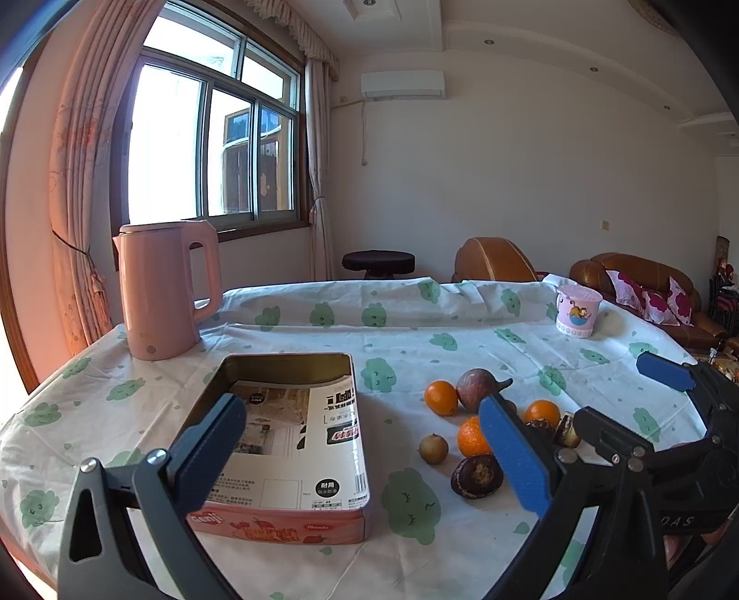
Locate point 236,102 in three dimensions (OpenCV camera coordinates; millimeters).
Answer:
(-829, -1419, 1343)

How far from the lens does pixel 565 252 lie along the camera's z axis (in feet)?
7.144

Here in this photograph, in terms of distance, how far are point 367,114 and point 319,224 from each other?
122.5 centimetres

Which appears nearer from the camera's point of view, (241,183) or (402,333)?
(402,333)

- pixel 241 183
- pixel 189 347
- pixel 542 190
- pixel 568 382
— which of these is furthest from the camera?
pixel 542 190

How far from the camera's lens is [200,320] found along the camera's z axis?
0.427 meters

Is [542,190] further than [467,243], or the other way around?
[542,190]

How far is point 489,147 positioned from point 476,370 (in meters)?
2.610

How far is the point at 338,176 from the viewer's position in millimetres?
2473

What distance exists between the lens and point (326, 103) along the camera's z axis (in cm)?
203.1

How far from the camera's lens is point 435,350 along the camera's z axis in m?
0.411

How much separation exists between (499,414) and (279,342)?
378 millimetres

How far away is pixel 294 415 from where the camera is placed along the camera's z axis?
0.275 meters

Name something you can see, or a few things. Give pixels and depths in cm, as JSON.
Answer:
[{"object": "open tin box", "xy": [296, 526], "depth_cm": 13.2}]

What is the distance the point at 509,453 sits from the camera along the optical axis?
0.079 meters

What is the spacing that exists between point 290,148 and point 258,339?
2228mm

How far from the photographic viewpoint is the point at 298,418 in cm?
27.2

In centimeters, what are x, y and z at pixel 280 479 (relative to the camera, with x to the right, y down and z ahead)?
(-6.6, 13.4, 19.6)
